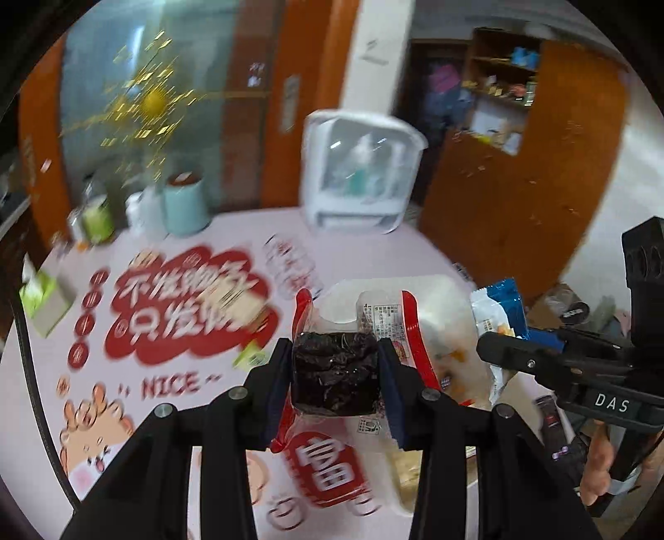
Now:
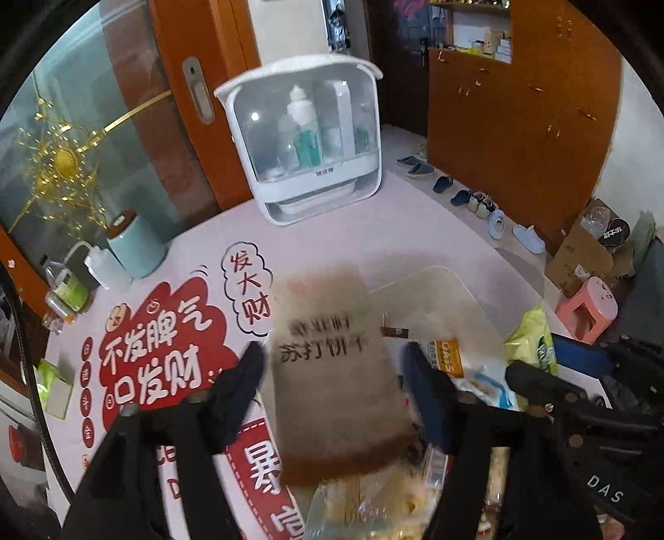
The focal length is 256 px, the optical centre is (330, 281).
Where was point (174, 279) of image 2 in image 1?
[218, 244]
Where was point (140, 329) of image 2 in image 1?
[175, 273]
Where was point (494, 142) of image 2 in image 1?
[482, 221]
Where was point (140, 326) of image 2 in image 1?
[175, 271]
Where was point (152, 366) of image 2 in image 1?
[185, 306]
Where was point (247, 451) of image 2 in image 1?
hidden
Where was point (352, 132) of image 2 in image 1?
[392, 182]
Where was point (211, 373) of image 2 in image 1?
[252, 323]
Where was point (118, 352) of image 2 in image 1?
[144, 287]
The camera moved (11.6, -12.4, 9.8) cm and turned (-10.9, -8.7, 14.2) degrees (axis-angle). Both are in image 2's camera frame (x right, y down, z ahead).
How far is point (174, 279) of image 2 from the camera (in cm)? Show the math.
Match in image 1: (218, 244)
Lens distortion: too large to triangulate
Depth by eye ≈ 45.1 cm
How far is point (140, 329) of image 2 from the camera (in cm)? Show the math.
Match in image 1: (175, 273)
Lens distortion: too large to triangulate
Depth by eye ≈ 38.5 cm
